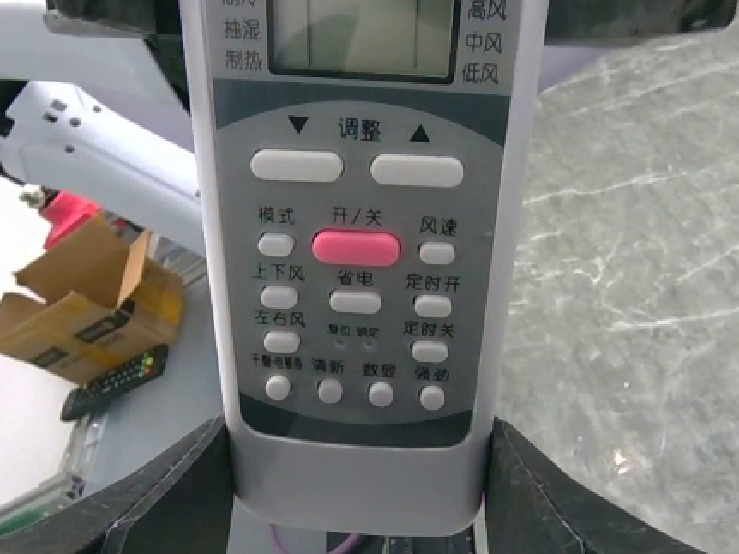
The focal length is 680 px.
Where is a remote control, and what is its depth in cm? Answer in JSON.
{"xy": [364, 72], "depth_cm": 9.9}
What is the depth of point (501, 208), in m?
0.107
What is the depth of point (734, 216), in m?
0.439
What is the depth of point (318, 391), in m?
0.125
